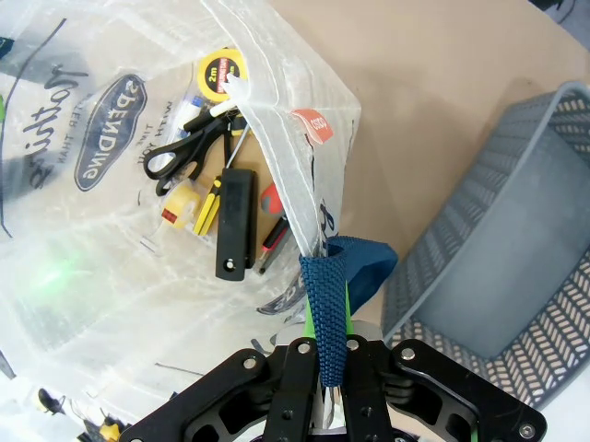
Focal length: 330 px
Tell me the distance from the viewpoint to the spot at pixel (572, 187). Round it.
~30 cm

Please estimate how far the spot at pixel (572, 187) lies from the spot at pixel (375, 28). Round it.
~30 cm

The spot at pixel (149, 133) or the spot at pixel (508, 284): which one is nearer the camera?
the spot at pixel (149, 133)

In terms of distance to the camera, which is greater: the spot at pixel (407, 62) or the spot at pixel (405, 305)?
the spot at pixel (407, 62)

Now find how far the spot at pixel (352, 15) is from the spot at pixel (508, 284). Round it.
~37 cm

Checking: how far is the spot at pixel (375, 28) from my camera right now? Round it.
~31 cm

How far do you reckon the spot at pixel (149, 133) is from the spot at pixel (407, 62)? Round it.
~28 cm

